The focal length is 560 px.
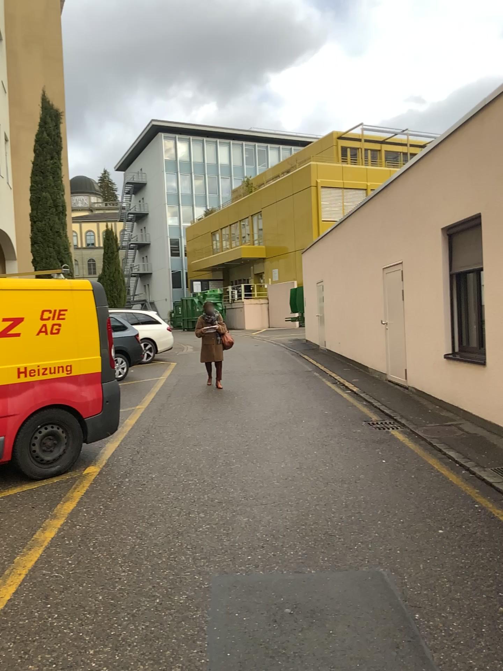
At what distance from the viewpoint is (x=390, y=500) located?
435 centimetres

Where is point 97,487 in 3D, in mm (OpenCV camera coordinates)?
(-1327, 1378, 4809)

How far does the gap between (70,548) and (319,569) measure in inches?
64.2

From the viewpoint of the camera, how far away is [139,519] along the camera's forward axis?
4082mm

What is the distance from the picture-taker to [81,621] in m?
2.81

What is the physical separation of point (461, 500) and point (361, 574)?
4.96 feet

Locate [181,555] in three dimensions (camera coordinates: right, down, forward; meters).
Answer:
(-0.44, 1.43, 3.49)

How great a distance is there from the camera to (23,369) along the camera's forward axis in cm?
500

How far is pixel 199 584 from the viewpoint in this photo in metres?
3.14

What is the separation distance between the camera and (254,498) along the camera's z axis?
4445 mm

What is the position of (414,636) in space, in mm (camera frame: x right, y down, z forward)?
(786, 1483, 2672)

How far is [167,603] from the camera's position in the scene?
296cm

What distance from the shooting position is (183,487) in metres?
4.69

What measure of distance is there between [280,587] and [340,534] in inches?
34.0

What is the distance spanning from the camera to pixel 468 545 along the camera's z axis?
3.55m
